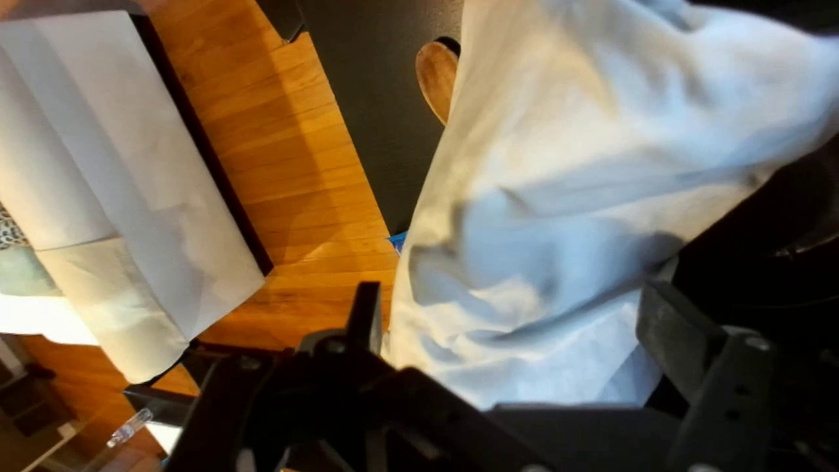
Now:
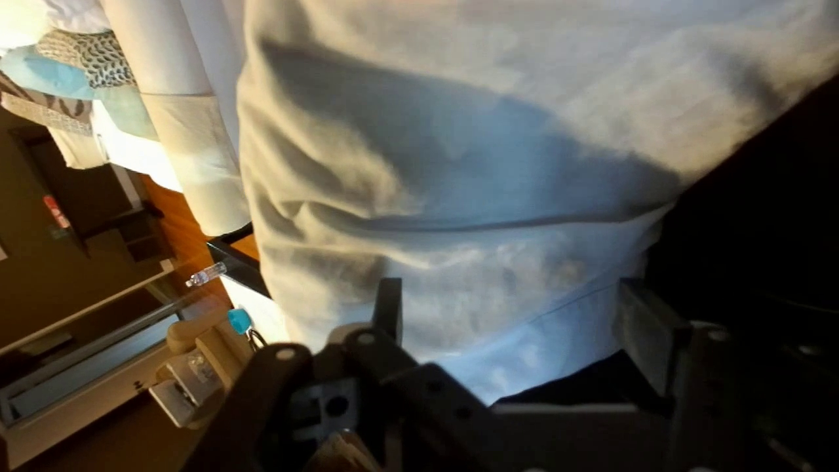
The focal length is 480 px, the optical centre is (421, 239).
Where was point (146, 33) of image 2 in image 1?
[36, 188]
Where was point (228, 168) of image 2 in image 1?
[148, 306]
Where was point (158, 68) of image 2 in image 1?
[55, 221]
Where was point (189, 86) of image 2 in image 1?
[92, 232]
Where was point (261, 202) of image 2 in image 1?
moved
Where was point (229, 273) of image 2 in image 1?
[156, 418]
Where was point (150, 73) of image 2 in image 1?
[45, 228]
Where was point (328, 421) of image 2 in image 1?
on the gripper
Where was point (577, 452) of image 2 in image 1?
on the gripper
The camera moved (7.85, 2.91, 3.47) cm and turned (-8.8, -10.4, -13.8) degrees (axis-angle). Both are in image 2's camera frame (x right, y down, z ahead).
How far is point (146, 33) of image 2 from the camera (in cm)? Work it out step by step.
Same point in image 1: (36, 188)
Lens distortion: small
With the camera's turn undone = (36, 188) rotated by (8.8, 10.4, 13.8) degrees = (179, 48)
Parallax in x = 179 - 146 = 33 px
Pixels from centre = 179 - 421 = -242 px
Depth = (focal length · move right - pixels from centre · move ahead) / parallax = (480 · 7.85 - (-242) · 3.47) / 33 = (3768 - (-839.74)) / 33 = 4607.74 / 33 = 139.6 cm
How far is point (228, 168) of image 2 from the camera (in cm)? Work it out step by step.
Same point in image 1: (148, 306)
Lens distortion: small
With the camera's turn undone = (148, 306) rotated by (8.8, 10.4, 13.8) degrees = (254, 178)
Parallax in x = 254 - 228 = 26 px
Pixels from centre = 254 - 421 = -167 px
Depth = (focal length · move right - pixels from centre · move ahead) / parallax = (480 · 7.85 - (-167) · 3.47) / 26 = (3768 - (-579.49)) / 26 = 4347.49 / 26 = 167.2 cm
